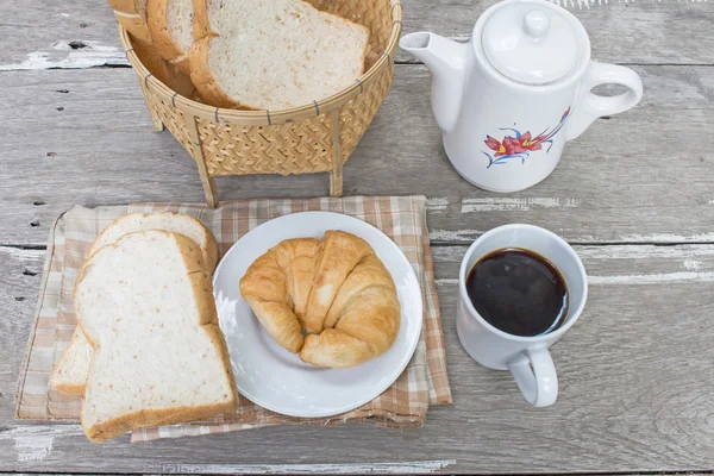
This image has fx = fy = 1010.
Prompt: What is the depth value of the croissant at pixel (325, 299)? Round it.
Response: ~27 in.

Prompt: What is the depth value of the white plate at pixel (285, 367)? Round it.
Response: ~27 in.

Prompt: What is the depth value of pixel (50, 373)? Round it.
Response: ~28 in.

Prompt: What is the depth value of the slice of white bread at pixel (150, 337)? Round it.
Response: ~27 in.

Prompt: What is the depth value of the beige cloth napkin at pixel (226, 232)? Round it.
Response: ~30 in.

